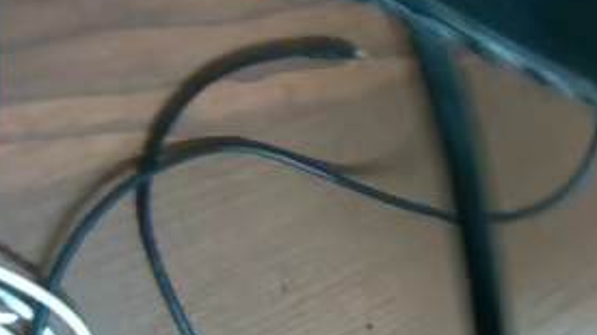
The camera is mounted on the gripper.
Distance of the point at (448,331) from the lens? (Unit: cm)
Roughly 37.7 centimetres from the viewpoint.

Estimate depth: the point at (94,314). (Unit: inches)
It's about 11.2 inches away.

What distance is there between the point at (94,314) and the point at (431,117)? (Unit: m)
Best guess: 0.201 metres.

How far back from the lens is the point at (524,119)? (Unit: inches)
16.7 inches.

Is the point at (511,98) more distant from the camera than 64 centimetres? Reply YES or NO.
NO

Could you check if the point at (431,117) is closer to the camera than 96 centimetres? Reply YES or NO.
YES

